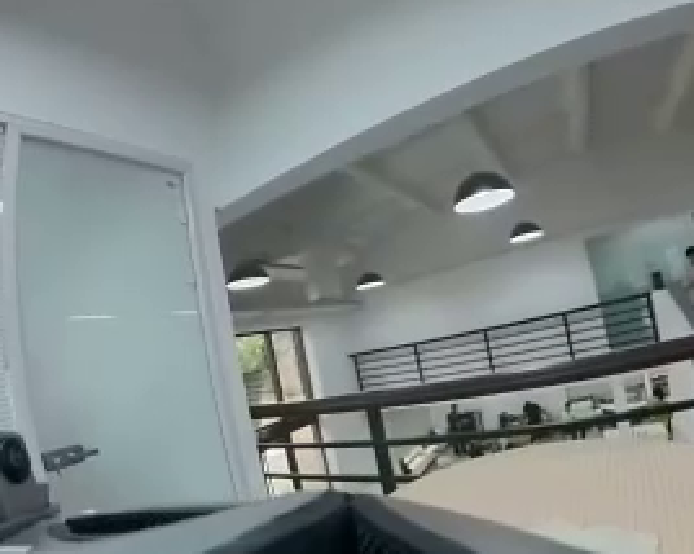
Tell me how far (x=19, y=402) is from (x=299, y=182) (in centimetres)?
177.9

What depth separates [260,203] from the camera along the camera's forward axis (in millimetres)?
2416

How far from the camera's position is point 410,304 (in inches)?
335.93

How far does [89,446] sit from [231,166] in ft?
5.781

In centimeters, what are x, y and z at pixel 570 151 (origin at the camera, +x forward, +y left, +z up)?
(633.3, -403.8, 230.9)

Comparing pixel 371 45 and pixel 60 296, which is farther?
pixel 371 45

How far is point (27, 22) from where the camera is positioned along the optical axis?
4.922 ft

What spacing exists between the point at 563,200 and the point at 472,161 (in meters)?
2.257

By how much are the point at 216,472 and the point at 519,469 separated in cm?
159.1

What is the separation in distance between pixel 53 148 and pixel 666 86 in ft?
23.076

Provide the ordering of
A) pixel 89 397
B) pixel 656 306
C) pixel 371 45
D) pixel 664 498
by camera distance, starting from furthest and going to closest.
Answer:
pixel 656 306 > pixel 371 45 > pixel 89 397 > pixel 664 498

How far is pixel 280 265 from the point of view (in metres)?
5.603

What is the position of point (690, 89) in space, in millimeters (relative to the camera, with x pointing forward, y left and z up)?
(4415, -5134, 2895)

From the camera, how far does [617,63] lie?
4012 millimetres

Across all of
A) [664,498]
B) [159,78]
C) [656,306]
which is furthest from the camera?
[656,306]

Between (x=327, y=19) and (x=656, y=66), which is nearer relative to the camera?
(x=327, y=19)

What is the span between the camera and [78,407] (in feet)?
4.733

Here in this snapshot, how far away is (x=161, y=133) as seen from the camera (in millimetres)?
2139

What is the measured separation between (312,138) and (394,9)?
84.0cm

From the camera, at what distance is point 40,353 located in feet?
4.474

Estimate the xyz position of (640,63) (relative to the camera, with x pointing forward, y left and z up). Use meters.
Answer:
(3.958, -3.748, 2.791)

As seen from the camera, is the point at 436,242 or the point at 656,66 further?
the point at 436,242

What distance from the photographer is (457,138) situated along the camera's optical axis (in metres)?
5.333
